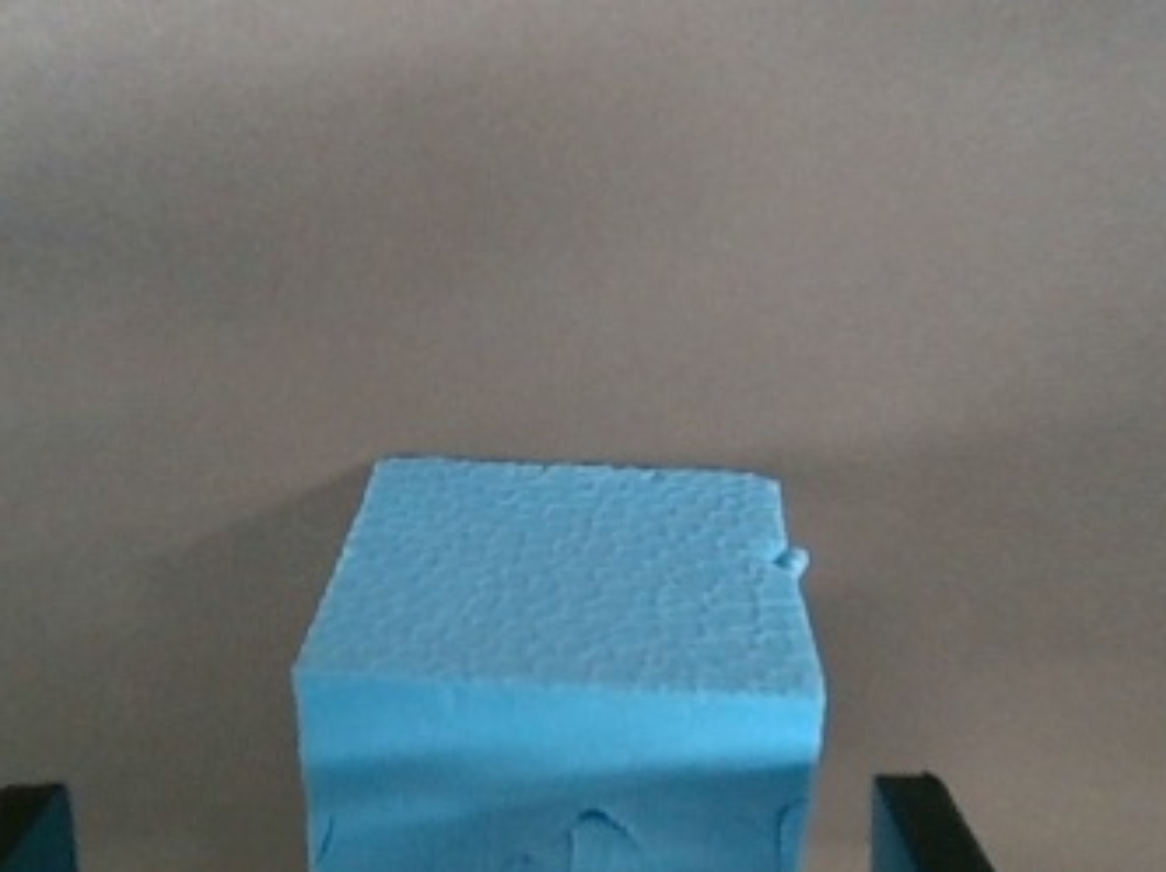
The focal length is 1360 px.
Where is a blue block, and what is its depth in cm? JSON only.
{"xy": [561, 674], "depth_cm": 14.4}
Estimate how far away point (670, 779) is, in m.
0.143
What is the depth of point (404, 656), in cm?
14.6
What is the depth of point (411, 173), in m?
0.188
